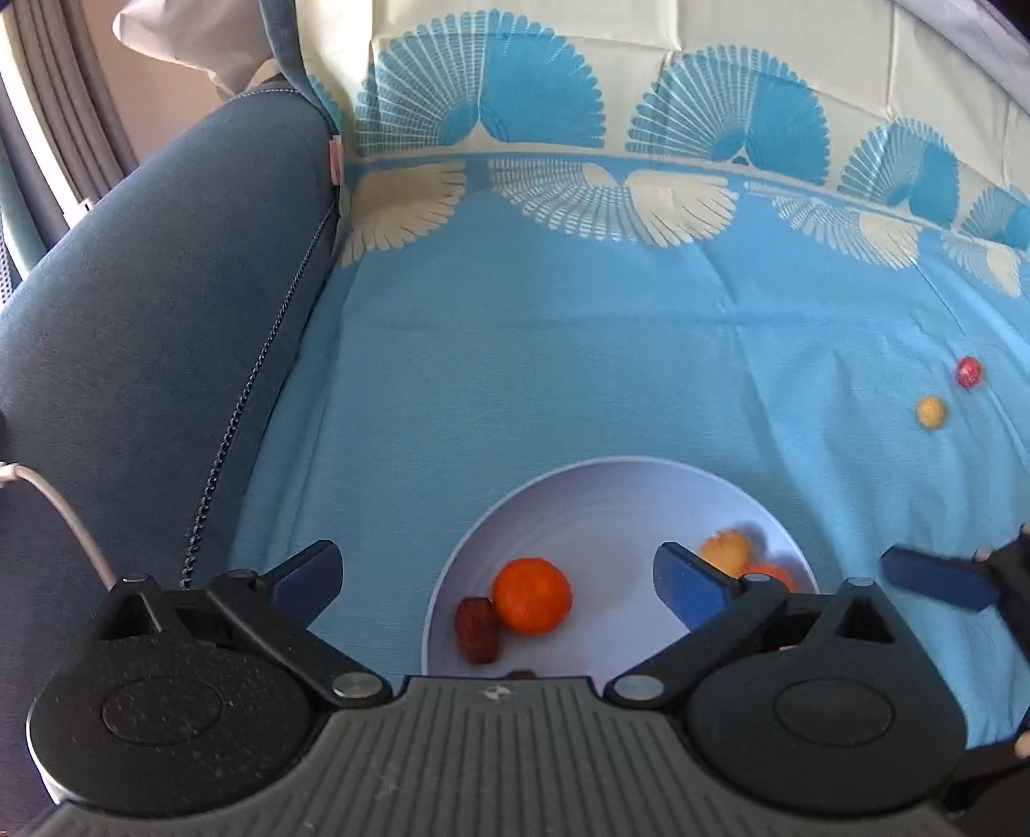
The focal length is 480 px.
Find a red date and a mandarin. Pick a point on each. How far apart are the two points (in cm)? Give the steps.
Red date: pixel (478, 630), depth ~ 19.9 cm
Mandarin: pixel (532, 596), depth ~ 20.3 cm
Gap in the image plane ~ 2.8 cm
Depth gap = 20.3 - 19.9 = 0.4 cm
Straight-line distance = sqrt(gap in the image plane**2 + depth gap**2) = sqrt(2.8**2 + 0.4**2) = 2.8 cm
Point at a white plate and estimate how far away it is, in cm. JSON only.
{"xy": [580, 496], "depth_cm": 24.2}
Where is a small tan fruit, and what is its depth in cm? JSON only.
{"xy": [726, 551], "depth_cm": 21.3}
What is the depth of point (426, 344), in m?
0.329
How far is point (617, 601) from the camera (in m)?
0.219
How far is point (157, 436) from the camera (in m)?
0.191
